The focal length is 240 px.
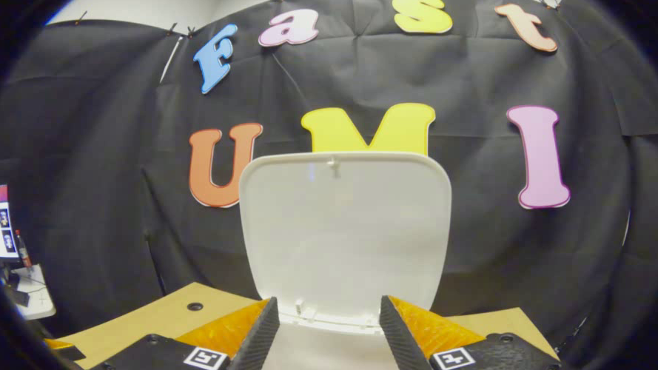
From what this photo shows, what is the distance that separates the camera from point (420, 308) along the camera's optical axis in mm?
113

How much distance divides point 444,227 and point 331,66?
63.5 centimetres

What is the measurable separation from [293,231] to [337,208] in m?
0.051

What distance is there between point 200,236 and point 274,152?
43.8 centimetres

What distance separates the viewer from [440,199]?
17.7cm

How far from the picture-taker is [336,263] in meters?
0.214

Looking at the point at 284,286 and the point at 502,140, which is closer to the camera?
the point at 284,286

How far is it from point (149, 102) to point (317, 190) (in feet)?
3.630

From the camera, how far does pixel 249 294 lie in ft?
2.319

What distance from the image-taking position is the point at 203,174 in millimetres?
729

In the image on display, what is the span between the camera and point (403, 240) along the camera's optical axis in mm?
190

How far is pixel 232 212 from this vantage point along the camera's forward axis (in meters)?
0.700

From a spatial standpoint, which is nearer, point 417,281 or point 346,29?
point 417,281

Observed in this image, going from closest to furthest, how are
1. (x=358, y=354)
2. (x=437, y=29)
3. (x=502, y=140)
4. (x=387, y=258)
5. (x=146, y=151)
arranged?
(x=387, y=258) < (x=358, y=354) < (x=502, y=140) < (x=437, y=29) < (x=146, y=151)

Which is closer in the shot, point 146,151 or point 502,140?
point 502,140

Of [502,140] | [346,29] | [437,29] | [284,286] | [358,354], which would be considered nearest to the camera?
[284,286]

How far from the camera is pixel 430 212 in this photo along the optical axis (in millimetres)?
180

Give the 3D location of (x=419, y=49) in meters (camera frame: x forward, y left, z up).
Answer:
(0.546, -0.260, 0.456)

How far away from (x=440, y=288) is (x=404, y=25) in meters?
0.884

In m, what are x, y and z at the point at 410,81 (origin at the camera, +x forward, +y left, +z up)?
(0.556, -0.218, 0.322)

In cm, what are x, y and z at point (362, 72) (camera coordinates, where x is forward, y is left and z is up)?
(59.8, -9.3, 36.6)

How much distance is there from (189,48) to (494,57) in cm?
126.4

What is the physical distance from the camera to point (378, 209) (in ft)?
0.631
